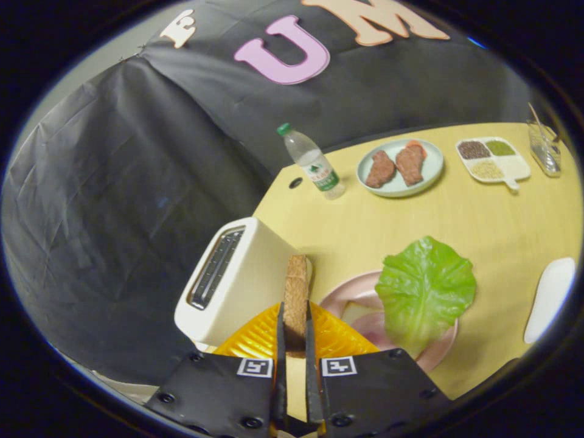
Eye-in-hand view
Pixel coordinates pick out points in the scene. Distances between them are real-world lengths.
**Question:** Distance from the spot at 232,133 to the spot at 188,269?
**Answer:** 0.713 m

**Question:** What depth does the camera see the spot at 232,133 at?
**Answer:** 0.821 m

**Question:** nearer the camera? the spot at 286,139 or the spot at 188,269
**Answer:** the spot at 286,139

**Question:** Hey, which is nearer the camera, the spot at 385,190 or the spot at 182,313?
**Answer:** the spot at 182,313

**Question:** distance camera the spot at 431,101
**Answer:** 0.371 m

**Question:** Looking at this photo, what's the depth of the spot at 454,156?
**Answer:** 0.317 m

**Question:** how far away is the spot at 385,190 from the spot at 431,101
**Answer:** 0.392 m

